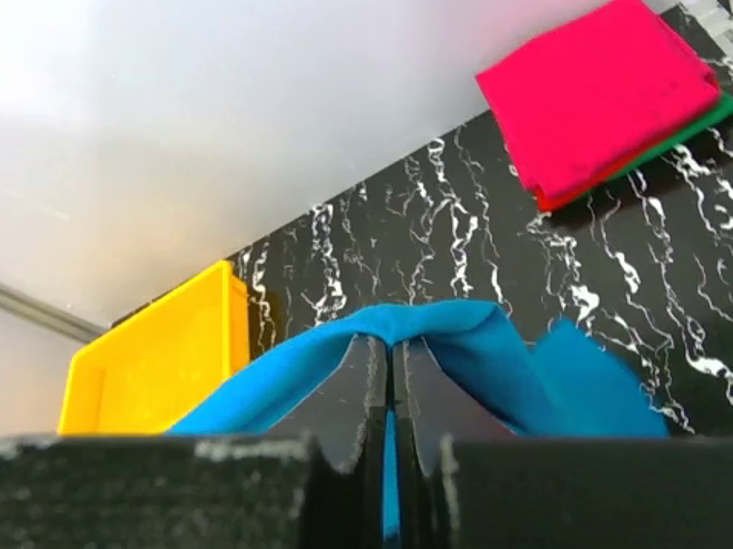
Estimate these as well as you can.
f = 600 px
Calculate the distance from pixel (193,359) to pixel (62,304). (Unit: millimeters)
319 millimetres
How far back from the lens is pixel (312,413) (millimeters)?
88 millimetres
How far into the scene is pixel (193,359), counting from the camera (millimeters)?
980 millimetres
